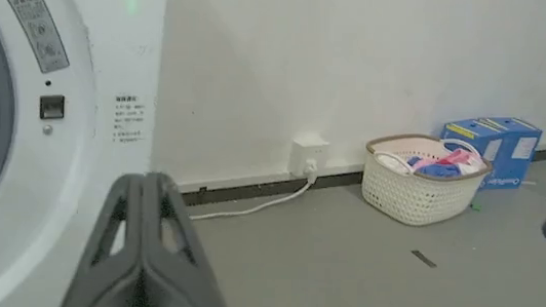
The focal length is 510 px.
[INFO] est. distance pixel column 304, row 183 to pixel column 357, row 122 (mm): 217
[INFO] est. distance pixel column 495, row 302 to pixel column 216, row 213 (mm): 616
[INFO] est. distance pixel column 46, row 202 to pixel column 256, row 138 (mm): 824
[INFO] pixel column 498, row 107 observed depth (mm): 1703
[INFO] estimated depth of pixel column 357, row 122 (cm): 142
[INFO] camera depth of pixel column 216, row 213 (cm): 122
